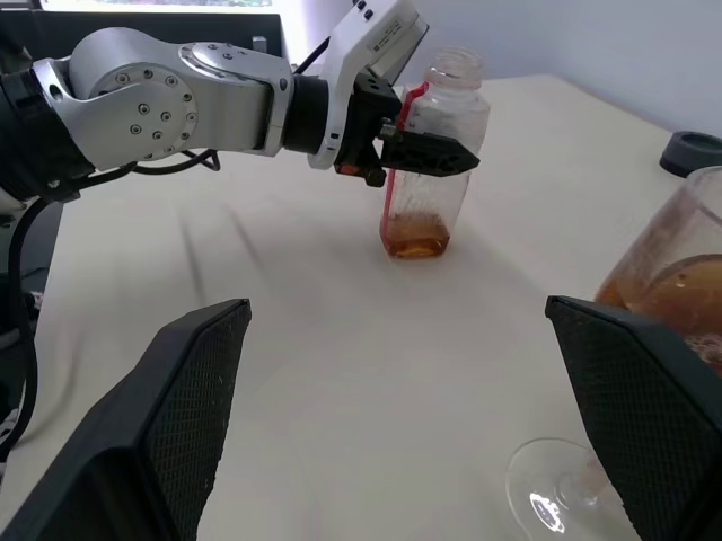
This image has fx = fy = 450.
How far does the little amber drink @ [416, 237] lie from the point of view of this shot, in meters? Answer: Approximately 0.377m.
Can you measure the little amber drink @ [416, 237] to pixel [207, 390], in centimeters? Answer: They're about 31.6cm apart.
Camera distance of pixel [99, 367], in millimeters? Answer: Close to 280mm.
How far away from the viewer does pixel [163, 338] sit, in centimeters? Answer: That's 7.4cm.
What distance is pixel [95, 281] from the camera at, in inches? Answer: 13.5in from the camera.
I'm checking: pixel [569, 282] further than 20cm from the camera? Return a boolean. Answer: true
